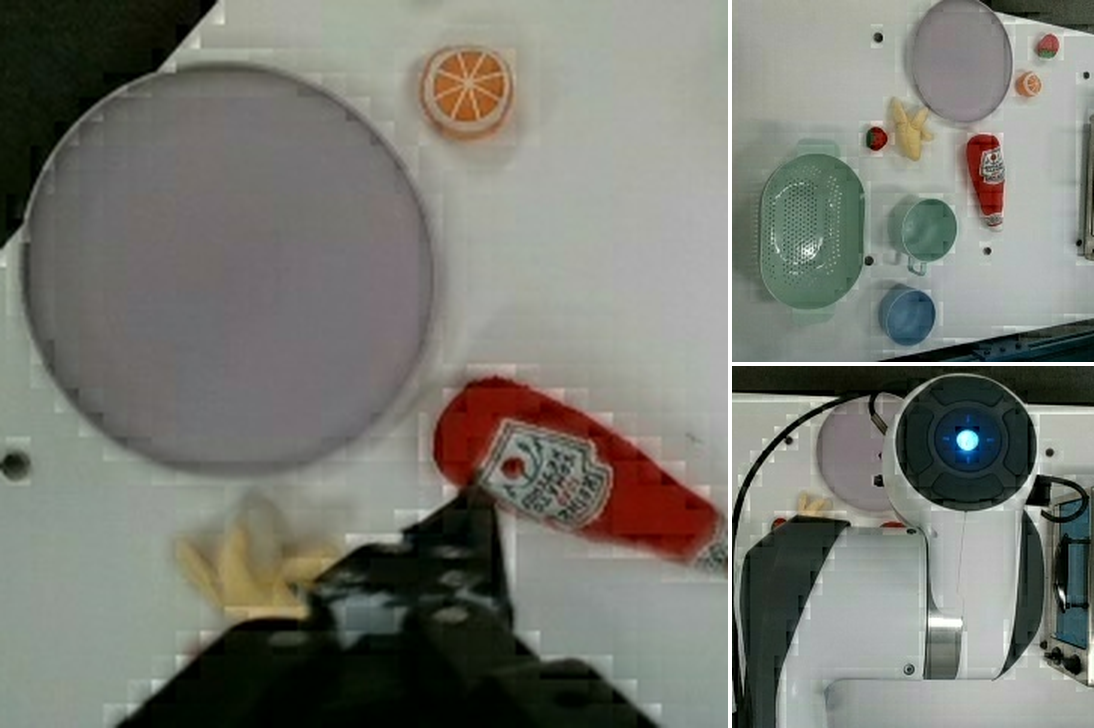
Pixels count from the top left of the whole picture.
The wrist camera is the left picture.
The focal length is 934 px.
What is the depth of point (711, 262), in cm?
58.3
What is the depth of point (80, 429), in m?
0.560
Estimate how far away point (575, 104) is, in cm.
58.1
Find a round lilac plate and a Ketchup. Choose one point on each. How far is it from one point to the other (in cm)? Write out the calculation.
Round lilac plate: at (229, 265), depth ≈ 55.7 cm
Ketchup: at (577, 486), depth ≈ 53.9 cm
Offset across the image ≈ 24.2 cm
Depth offset = 55.7 − 53.9 = 1.8 cm
Distance = √(offset across the image² + depth offset²) = √(24.2² + 1.8²) = 24.3 cm
